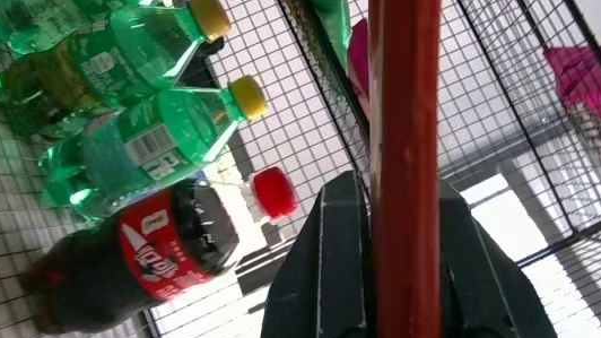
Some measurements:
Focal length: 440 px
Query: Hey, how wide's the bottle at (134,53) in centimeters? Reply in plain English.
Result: 5.4 cm
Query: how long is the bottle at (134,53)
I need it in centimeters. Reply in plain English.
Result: 15.5 cm, roughly.
